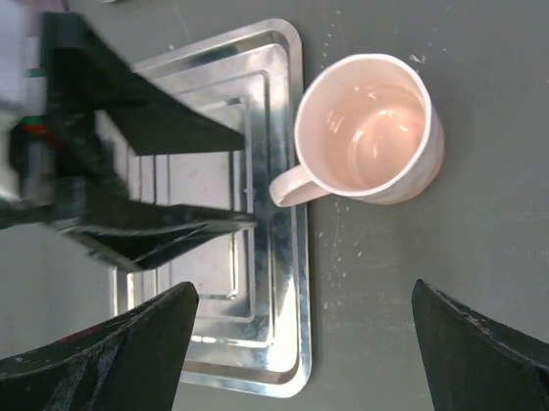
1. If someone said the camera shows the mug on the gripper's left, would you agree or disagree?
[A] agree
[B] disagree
B
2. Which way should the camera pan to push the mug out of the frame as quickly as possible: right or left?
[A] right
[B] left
B
